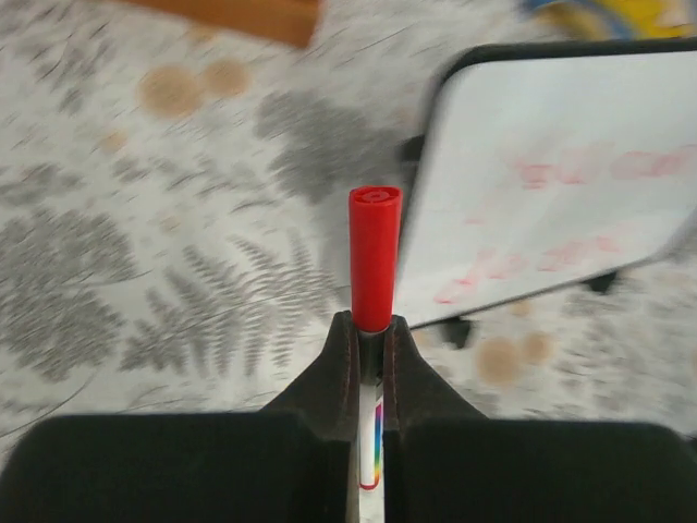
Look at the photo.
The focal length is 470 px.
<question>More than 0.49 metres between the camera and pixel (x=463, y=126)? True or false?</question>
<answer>False</answer>
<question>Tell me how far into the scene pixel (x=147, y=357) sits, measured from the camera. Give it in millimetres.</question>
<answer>Roughly 310 millimetres.</answer>
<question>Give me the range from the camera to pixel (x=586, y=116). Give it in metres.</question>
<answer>Roughly 0.230 metres.</answer>
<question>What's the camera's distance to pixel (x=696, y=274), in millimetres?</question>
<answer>About 463 millimetres from the camera.</answer>
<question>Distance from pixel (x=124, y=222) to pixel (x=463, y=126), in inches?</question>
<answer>It comes to 9.0 inches.</answer>
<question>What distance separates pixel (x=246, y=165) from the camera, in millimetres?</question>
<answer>Close to 345 millimetres.</answer>
